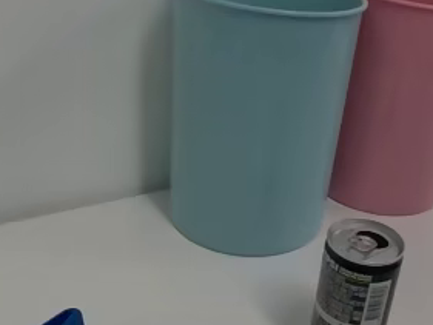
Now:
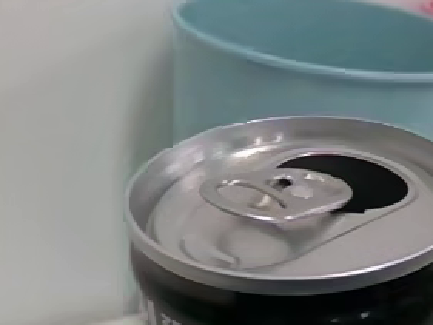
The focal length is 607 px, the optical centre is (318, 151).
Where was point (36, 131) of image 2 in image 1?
[81, 61]
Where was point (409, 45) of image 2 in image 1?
[323, 3]
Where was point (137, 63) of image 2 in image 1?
[145, 17]
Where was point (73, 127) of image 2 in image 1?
[104, 59]
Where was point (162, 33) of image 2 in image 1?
out of view
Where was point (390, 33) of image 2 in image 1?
out of view
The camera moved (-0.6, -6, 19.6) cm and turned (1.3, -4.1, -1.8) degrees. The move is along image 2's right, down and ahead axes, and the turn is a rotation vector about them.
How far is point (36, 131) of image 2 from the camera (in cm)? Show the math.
Match in image 1: (81, 61)
Lens distortion: small
With the camera's turn undone = (81, 61) rotated by (-1.3, 4.1, 1.8) degrees = (133, 71)
Shift in x = 133 − 36 = 97 px
Pixels from centre = 133 − 318 = -185 px
Depth = (focal length × move right − pixels from centre × move ahead) / shift = (607 × (-0.6) − (-185) × 19.6) / 97 = (-364.2 − (-3626)) / 97 = 3261.8 / 97 = 33.6 cm
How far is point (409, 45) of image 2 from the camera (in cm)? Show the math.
Match in image 1: (323, 3)
Lens distortion: small
With the camera's turn undone = (323, 3) rotated by (-1.3, 4.1, 1.8) degrees = (371, 18)
Shift in x = 371 − 409 = -38 px
Pixels from centre = 371 − 318 = 53 px
Depth = (focal length × move right − pixels from centre × move ahead) / shift = (607 × (-0.6) − 53 × 19.6) / (-38) = (-364.2 − 1038.8) / (-38) = -1403 / (-38) = 36.9 cm
